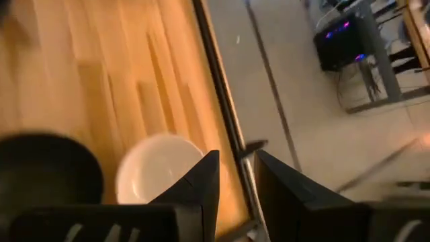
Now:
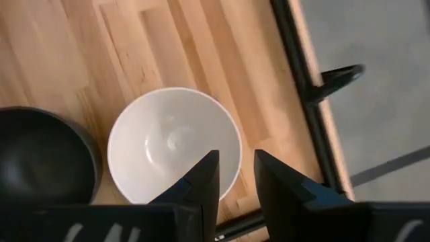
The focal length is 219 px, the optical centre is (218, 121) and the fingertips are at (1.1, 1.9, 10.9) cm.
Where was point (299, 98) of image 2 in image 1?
[234, 156]
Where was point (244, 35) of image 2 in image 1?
[202, 109]
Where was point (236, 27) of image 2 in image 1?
[197, 104]
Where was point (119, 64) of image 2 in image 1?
[115, 118]
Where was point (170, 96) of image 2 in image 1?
[156, 142]
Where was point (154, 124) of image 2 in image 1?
[139, 169]
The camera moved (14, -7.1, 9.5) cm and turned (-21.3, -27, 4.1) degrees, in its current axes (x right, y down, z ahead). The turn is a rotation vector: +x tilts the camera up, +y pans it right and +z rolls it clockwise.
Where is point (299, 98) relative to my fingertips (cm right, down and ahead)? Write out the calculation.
In image 1: (234, 156)
Lens distortion: small
Corrected for the turn = (234, 156) rotated by (21.3, 27, -4.1) degrees = (353, 65)
Disparity in x = 353 - 299 = 54 px
Pixels from centre = 353 - 218 = 135 px
Depth = (focal length × move right - pixels from centre × move ahead) / disparity = (219 × 14 - 135 × 9.5) / 54 = (3066 - 1282.5) / 54 = 1783.5 / 54 = 33.0 cm
Right of the camera = (x - centre x) × depth / focal length = (299 - 218) × 33.0 / 219 = 12.2 cm
Down from the camera = (y - centre y) × depth / focal length = (98 - 121) × 33.0 / 219 = -3.5 cm
From the fingertips = (right, down, depth) - fingertips = (12.2, -3.5, 33.0) - (1.1, 1.9, 10.9) = (11.1, -5.4, 22.1) cm
Would closing now pinch that exact spot? no
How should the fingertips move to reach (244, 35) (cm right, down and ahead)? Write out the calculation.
In image 1: (202, 109)
Lens distortion: small
Corrected for the turn = (202, 109) rotated by (21.3, 27, -4.1) degrees = (311, 12)
Disparity in x = 311 - 244 = 67 px
Pixels from centre = 311 - 218 = 93 px
Depth = (focal length × move right - pixels from centre × move ahead) / disparity = (219 × 14 - 93 × 9.5) / 67 = (3066 - 883.5) / 67 = 2182.5 / 67 = 32.6 cm
Right of the camera = (x - centre x) × depth / focal length = (244 - 218) × 32.6 / 219 = 3.9 cm
Down from the camera = (y - centre y) × depth / focal length = (35 - 121) × 32.6 / 219 = -12.8 cm
From the fingertips = (right, down, depth) - fingertips = (3.9, -12.8, 32.6) - (1.1, 1.9, 10.9) = (2.8, -14.7, 21.7) cm
Would closing now pinch that exact spot? no
